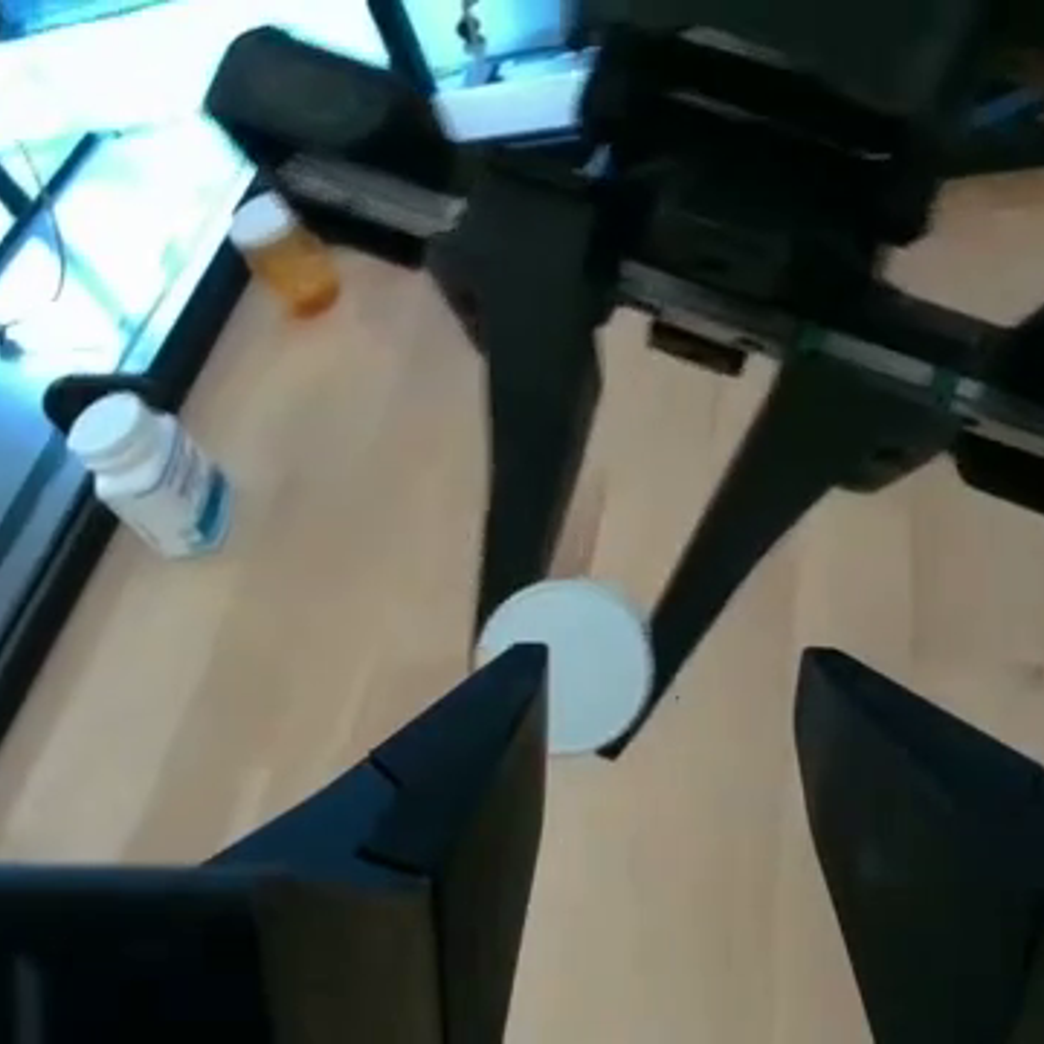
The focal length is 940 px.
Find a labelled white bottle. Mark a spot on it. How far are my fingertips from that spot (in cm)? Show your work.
Where the fingertips would meet: pixel (678, 695), depth ≈ 11.0 cm
Labelled white bottle: pixel (160, 482), depth ≈ 46.9 cm
Forward = object depth − fingertip depth = 46.9 − 11.0 = 35.9 cm
Right of the fingertips ≈ -22.6 cm
Down from the fingertips ≈ -4.3 cm
Total distance = √(forward² + right² + down²) = √(35.9² + (-22.6)² + (-4.3)²) = 42.6 cm
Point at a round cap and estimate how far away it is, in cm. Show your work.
Pixel: (566, 613)
Edge pixels: (520, 593), (630, 724)
Apparent size = √((630 − 520)² + (724 − 593)²) = 171 px
True size ≈ 2.6 cm
Depth = focal length × true size / apparent size = 940 × 2.6 / 171 = 14.3 cm
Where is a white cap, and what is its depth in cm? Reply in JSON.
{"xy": [256, 230], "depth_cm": 58.2}
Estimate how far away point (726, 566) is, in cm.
16.3
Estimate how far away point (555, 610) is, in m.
0.145
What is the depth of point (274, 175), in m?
0.181
